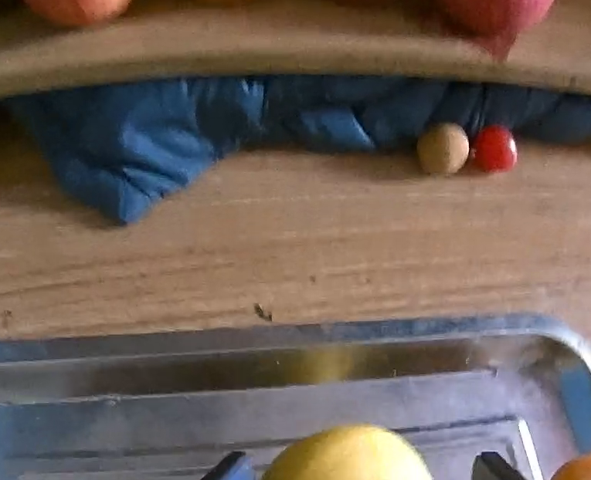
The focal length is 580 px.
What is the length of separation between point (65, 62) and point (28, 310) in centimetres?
11.5

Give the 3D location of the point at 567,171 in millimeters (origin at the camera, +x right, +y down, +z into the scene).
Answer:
(168, -47, 328)

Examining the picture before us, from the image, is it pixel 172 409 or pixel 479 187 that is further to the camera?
pixel 479 187

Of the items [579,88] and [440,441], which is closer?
[440,441]

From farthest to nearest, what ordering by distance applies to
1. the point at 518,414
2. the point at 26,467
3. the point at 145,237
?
1. the point at 145,237
2. the point at 518,414
3. the point at 26,467

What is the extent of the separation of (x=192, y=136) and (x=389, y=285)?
0.403 feet

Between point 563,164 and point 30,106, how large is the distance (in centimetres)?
31.3

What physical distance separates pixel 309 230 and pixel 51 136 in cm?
14.5

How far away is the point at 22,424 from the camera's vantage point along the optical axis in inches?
8.00

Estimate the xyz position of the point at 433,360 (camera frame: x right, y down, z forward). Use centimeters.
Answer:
(5.7, 5.0, 23.1)

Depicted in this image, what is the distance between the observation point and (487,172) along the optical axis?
12.50 inches

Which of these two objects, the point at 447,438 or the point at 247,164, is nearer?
the point at 447,438

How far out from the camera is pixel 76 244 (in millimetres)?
264

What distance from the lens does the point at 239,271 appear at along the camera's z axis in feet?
0.857

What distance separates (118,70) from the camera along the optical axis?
10.00 inches

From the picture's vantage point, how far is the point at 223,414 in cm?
21.3

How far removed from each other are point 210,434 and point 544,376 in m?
0.147

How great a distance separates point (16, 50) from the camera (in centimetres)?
25.3

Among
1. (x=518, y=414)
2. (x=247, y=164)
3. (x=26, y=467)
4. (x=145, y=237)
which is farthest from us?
(x=247, y=164)

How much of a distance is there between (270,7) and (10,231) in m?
0.173

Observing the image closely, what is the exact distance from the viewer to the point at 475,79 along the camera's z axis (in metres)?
0.303

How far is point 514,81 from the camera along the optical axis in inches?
11.25

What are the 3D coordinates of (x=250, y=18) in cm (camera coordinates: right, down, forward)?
(-2.5, -11.3, 27.6)
